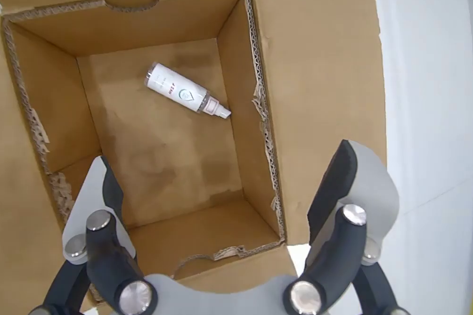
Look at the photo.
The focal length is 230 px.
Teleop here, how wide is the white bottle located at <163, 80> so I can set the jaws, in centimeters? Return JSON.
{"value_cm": 3.7}
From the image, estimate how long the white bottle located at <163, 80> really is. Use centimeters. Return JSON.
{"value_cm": 13.7}
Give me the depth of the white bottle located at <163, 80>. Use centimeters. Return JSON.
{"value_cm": 32.9}
